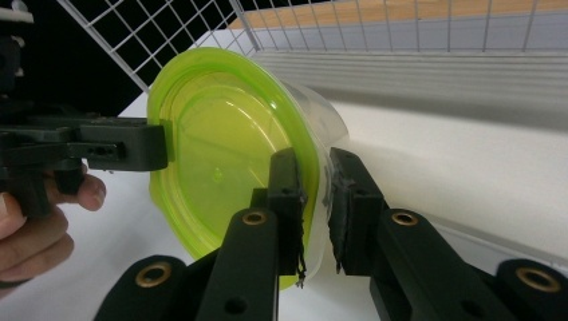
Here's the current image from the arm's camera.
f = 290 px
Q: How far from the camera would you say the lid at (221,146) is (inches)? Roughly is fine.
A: I'd say 5 in.
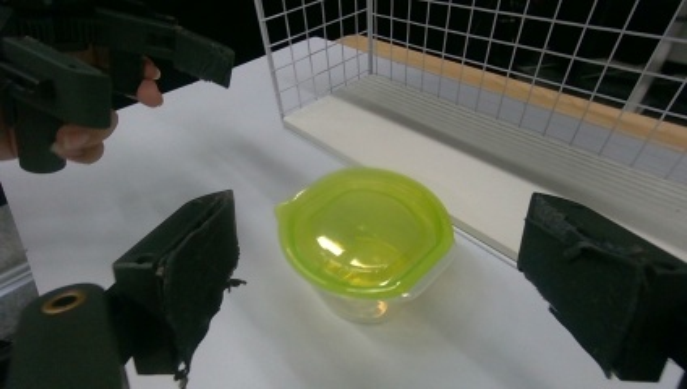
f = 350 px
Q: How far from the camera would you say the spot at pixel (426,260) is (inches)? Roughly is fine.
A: I'd say 8 in.
